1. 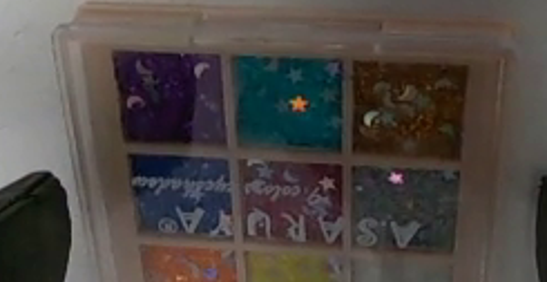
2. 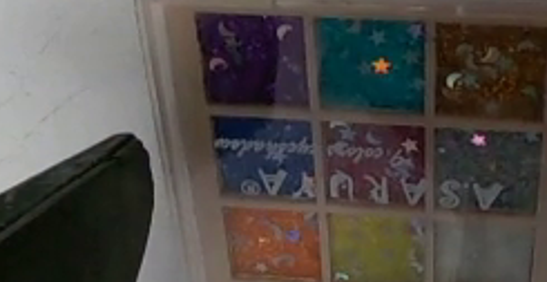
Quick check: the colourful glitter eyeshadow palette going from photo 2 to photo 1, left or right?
left
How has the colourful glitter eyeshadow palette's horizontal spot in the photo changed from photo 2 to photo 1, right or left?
left
